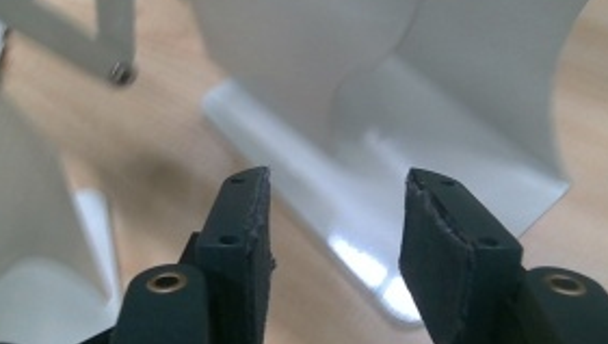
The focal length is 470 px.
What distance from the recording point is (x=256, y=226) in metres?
0.08

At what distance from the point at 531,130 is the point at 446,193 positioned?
0.391 feet

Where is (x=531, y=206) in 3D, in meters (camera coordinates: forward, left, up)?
(0.177, -0.086, -0.013)

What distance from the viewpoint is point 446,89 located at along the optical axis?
207 millimetres

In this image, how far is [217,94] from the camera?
22.0 cm

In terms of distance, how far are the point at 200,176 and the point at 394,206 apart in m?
0.08

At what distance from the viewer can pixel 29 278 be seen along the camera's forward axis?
180 millimetres

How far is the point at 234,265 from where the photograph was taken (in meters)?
0.07

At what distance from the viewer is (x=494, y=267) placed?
72 millimetres

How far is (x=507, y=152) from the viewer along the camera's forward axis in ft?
0.63

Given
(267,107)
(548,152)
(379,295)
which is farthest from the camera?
(267,107)

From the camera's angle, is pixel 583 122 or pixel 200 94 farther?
pixel 200 94

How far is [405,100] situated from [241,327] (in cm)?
15.5

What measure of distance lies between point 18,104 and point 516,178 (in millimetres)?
230

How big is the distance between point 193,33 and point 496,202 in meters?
0.17

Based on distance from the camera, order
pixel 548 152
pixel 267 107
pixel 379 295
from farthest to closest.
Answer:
pixel 267 107, pixel 548 152, pixel 379 295

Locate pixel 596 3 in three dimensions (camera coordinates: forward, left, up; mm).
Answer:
(229, -140, 81)

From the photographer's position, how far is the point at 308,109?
20.1 cm

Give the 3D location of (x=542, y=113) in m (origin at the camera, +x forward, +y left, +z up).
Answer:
(0.184, -0.093, 0.023)

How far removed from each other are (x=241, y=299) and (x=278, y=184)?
0.12 meters

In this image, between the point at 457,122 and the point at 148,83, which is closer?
the point at 457,122

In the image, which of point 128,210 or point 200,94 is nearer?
point 128,210

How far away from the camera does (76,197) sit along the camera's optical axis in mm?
198
